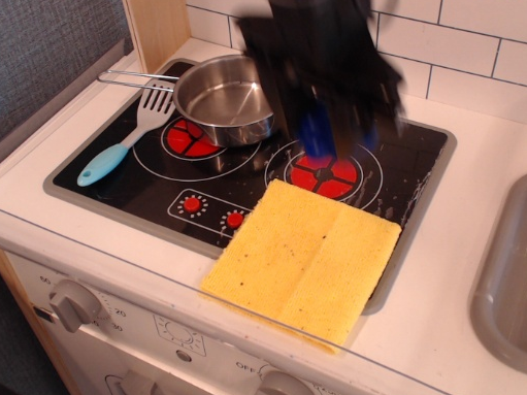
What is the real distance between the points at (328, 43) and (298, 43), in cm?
1.5
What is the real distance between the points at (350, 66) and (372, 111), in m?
0.029
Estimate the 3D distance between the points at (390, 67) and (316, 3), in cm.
5.2
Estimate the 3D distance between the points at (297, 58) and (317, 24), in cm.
3.1
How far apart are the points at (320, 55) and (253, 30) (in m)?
0.048
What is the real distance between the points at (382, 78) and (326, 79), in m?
0.039
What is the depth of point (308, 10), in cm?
28.4
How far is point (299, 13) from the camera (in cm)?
29.0
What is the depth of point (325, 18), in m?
0.292
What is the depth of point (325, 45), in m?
0.304
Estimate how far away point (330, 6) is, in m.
0.292
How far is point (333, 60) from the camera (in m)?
0.313
